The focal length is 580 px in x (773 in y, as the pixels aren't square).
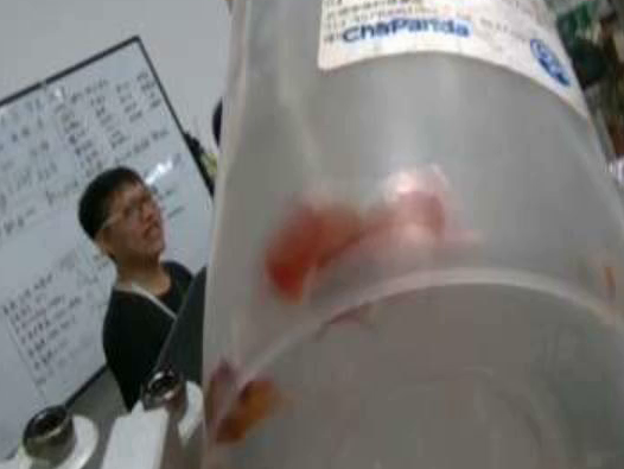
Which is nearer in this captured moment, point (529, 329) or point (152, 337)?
point (529, 329)

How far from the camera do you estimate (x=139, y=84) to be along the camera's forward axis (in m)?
2.750

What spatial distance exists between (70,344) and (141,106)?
886 millimetres

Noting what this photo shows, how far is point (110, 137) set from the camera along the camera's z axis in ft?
8.525

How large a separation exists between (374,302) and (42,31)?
2.823 metres

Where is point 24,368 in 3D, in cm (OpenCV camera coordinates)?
(-102.8, 36.1, 217.9)

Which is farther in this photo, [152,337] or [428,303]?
[152,337]

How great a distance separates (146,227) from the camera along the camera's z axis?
1.698 meters

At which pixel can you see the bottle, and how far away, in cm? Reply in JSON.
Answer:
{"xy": [431, 248], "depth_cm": 7.1}

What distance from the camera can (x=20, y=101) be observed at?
7.782ft

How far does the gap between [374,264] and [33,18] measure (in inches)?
111.32

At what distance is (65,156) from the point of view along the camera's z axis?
2.444 m

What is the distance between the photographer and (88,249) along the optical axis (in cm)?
242.7

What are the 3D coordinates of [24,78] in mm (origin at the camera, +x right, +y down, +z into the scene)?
(-1182, -485, 2469)

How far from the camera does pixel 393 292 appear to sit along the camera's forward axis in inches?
2.78

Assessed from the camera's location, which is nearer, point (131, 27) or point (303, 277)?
point (303, 277)

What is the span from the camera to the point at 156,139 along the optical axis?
9.033ft

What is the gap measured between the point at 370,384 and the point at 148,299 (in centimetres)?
170.2
